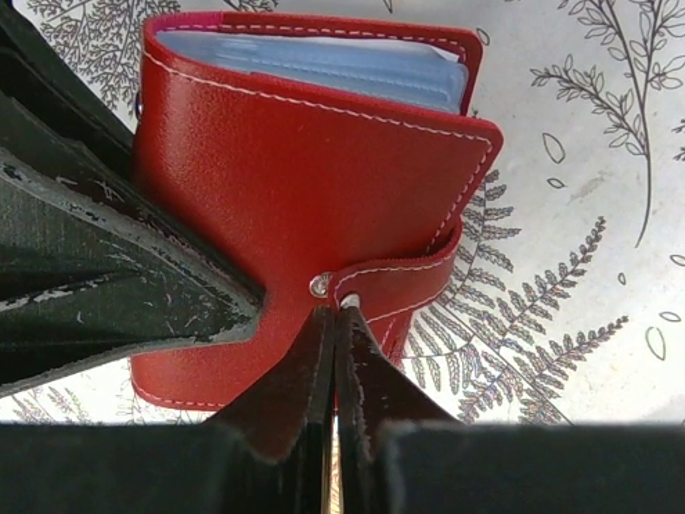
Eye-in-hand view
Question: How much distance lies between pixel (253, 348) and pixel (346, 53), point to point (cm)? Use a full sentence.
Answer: distance from pixel (253, 348) to pixel (346, 53) is roughly 7.9cm

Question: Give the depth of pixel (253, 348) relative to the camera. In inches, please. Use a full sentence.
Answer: In this image, the depth of pixel (253, 348) is roughly 6.3in.

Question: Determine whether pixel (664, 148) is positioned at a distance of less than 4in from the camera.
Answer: no

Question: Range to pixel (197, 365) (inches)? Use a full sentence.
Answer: The distance between the lens and pixel (197, 365) is 6.4in.

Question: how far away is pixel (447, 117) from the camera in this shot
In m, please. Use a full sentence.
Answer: The camera is separated from pixel (447, 117) by 0.124m.

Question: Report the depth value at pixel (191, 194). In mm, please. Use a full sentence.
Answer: The distance between the lens and pixel (191, 194) is 126mm.

